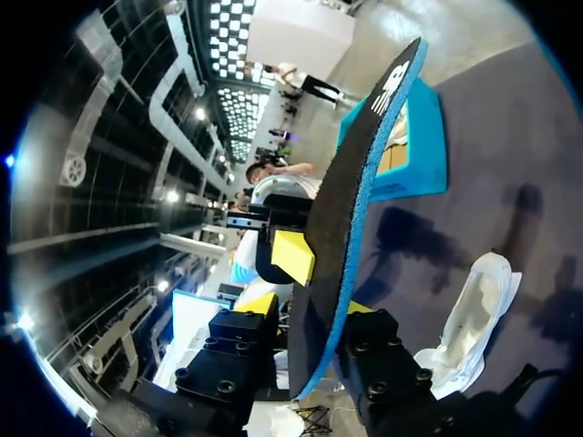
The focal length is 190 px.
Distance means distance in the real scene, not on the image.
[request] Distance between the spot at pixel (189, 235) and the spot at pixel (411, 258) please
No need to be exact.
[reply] 7.6 m
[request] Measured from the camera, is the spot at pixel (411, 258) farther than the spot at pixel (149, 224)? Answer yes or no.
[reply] no
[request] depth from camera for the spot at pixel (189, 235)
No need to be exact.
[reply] 6.4 m
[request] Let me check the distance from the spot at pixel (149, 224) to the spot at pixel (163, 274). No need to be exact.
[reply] 1.9 m
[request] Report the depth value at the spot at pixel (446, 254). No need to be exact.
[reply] 0.3 m
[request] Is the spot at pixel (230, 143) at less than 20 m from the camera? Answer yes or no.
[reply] yes
